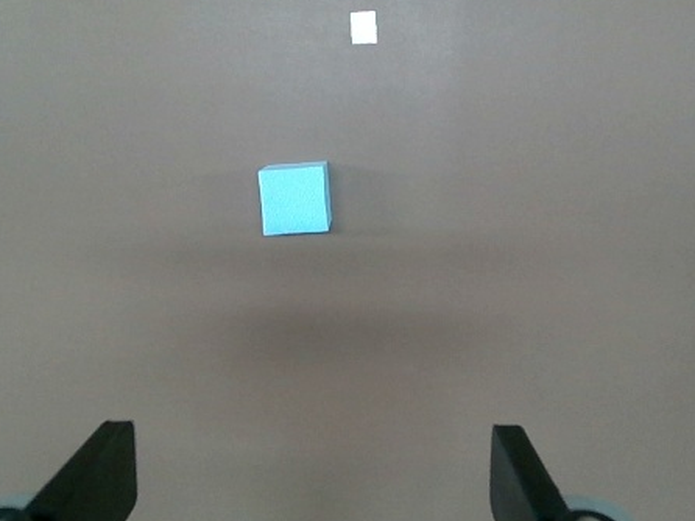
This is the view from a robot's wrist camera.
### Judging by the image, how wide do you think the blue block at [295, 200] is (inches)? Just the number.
2.5

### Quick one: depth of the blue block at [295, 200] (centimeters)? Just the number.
54.7

